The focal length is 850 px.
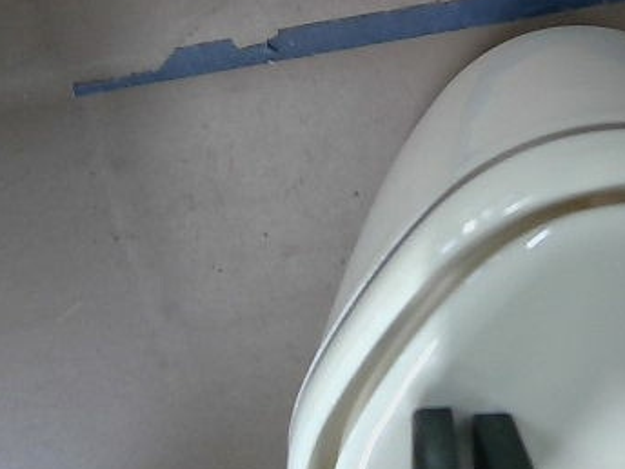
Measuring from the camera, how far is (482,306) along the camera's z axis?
0.14 m

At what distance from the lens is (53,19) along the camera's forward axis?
285 mm

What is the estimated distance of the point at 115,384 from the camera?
0.35 m

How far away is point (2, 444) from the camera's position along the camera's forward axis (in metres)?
0.38

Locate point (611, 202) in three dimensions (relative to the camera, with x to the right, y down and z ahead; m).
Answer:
(0.048, -0.005, 0.132)

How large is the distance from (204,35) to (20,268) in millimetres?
122

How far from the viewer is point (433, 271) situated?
5.68 inches

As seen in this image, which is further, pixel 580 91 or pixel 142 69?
pixel 142 69

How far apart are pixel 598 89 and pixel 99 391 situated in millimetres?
244

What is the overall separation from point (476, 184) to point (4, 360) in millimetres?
266

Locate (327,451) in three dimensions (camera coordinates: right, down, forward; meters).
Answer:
(0.003, 0.041, 0.166)

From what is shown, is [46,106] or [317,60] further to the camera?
[46,106]

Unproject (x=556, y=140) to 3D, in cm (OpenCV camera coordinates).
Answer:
(4.2, -1.6, 14.1)

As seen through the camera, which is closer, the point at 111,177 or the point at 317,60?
the point at 317,60

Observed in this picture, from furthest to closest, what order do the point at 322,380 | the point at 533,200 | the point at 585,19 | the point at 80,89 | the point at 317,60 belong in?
1. the point at 80,89
2. the point at 317,60
3. the point at 585,19
4. the point at 322,380
5. the point at 533,200

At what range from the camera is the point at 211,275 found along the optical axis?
31.8cm

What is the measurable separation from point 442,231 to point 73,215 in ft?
0.67

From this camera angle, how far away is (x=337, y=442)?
0.539 feet

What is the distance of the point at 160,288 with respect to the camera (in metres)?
0.33

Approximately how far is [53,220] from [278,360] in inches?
3.85

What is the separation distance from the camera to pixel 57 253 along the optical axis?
0.33m

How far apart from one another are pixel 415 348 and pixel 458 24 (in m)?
0.14

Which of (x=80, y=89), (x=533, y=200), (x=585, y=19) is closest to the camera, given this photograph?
(x=533, y=200)
